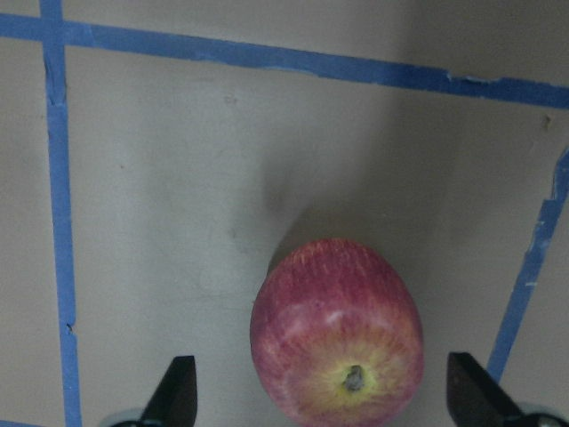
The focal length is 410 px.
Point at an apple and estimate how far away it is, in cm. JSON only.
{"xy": [337, 331], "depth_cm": 15.3}
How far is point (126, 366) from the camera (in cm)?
24.0
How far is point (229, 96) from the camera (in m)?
0.187
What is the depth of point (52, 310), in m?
0.229
